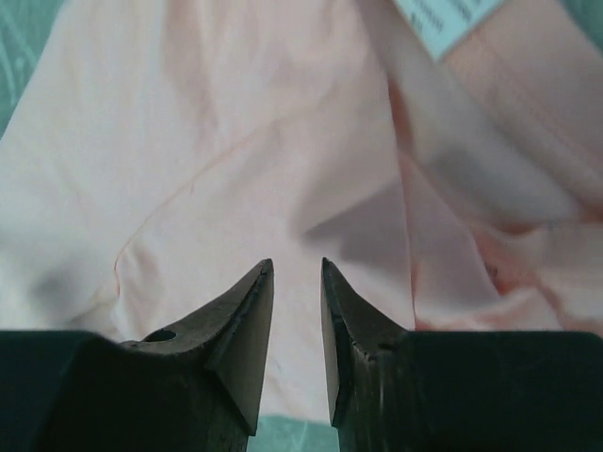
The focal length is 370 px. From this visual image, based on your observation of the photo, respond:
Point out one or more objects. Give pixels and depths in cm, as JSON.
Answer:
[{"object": "white neck label", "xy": [443, 18], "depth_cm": 10.7}]

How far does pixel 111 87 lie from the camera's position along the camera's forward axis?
176 mm

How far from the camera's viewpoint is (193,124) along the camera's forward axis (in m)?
0.166

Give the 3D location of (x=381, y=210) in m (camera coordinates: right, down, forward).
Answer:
(0.028, -0.005, 0.147)

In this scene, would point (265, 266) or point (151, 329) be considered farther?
point (151, 329)

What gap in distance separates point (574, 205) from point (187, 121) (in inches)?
6.03

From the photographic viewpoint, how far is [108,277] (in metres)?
0.263

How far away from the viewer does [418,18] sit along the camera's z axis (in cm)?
11.0

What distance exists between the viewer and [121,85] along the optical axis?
17.3 centimetres

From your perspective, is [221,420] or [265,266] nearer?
[221,420]

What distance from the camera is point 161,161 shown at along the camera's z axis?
0.608ft

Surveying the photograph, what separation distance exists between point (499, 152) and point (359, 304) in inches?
2.71

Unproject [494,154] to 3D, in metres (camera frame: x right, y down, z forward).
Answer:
(0.060, -0.023, 0.120)

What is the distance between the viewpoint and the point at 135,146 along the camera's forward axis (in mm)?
188

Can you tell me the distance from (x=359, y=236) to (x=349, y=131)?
0.147ft

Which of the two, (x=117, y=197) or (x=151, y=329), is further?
(x=151, y=329)

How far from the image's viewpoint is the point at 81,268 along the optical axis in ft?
0.901

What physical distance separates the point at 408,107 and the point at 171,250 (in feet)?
0.515
